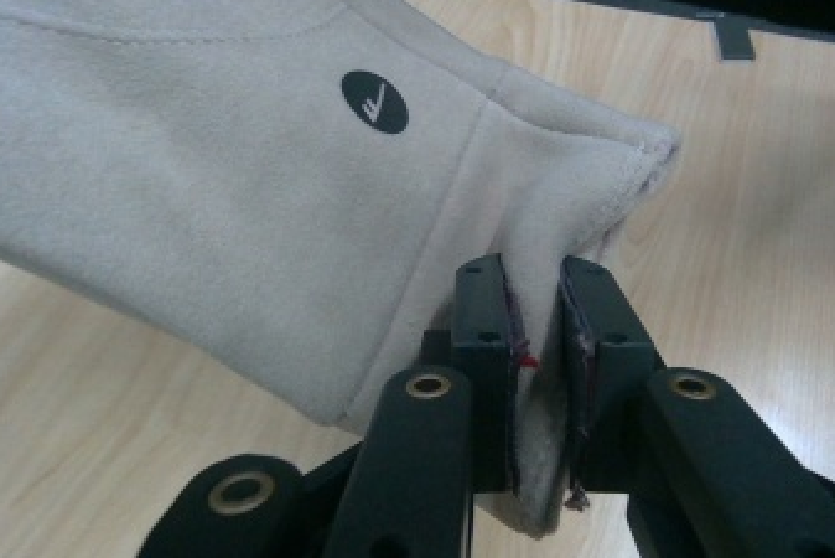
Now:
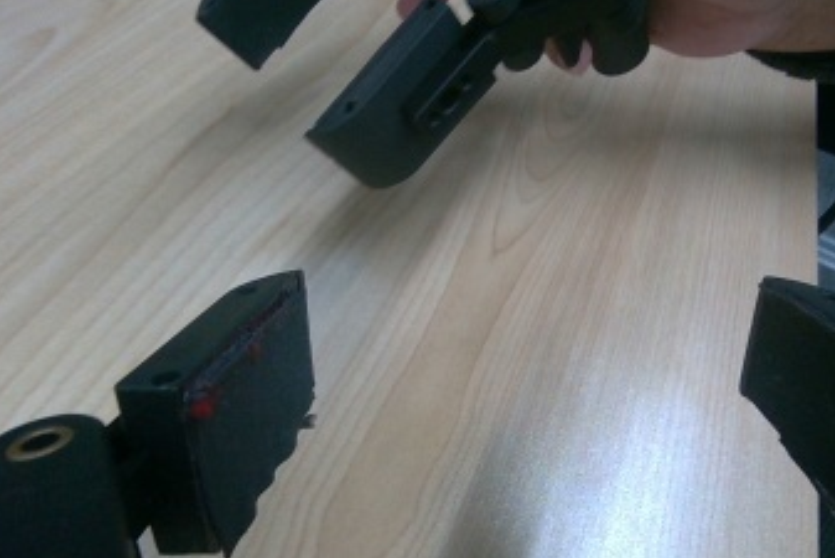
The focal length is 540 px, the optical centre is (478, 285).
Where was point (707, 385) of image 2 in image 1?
[799, 404]
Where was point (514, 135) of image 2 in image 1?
hidden
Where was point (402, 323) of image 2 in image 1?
hidden
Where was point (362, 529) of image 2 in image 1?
[557, 540]
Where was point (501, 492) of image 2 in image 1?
hidden
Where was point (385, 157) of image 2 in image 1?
moved
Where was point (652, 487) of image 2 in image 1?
hidden
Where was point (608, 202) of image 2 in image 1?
[700, 249]
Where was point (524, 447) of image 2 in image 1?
hidden
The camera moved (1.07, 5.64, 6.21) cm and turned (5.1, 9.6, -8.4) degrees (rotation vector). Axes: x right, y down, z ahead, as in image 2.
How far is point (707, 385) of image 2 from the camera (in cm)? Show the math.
Same point in image 1: (799, 404)
Lens distortion: small
With the camera's turn undone = (799, 404) rotated by (-5.1, -9.6, 8.4) degrees = (671, 481)
Disparity in y = 481 - 385 = 96 px
Pixels from centre = 481 - 285 = 196 px
Depth = (focal length * move down - pixels from centre * move ahead) / disparity = (540 * 5.64 - 196 * 6.21) / 96 = (3045.6 - 1217.16) / 96 = 1828.44 / 96 = 19.0 cm
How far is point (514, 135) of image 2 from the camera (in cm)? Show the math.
Same point in image 1: hidden, so can't triangulate
Depth ≈ 24.8 cm
